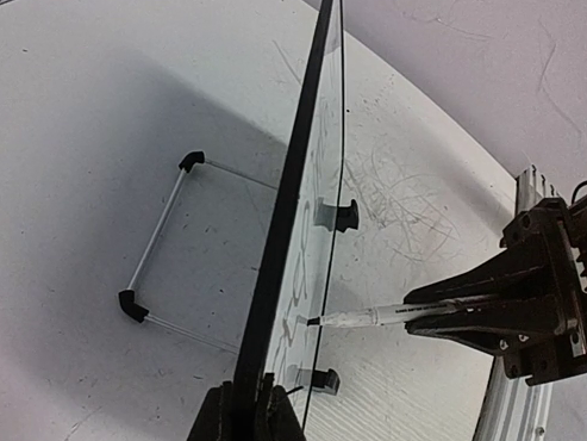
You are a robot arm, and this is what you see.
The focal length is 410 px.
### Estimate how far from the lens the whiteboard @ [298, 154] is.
12.0 cm

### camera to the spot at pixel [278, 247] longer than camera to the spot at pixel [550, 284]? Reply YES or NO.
NO

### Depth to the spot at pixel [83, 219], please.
28.5 cm

